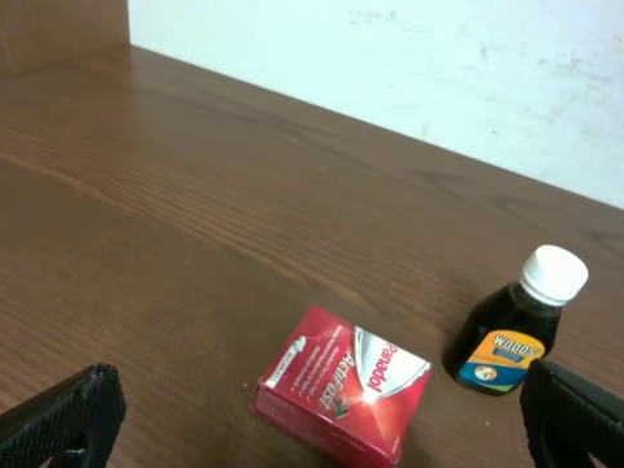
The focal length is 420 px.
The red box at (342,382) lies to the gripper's right.
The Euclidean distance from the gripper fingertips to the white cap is 19 cm.
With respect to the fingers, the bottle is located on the right.
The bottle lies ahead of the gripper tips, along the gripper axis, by 13 cm.
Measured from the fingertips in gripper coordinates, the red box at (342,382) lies 2 cm to the right, 11 cm down and 11 cm forward.
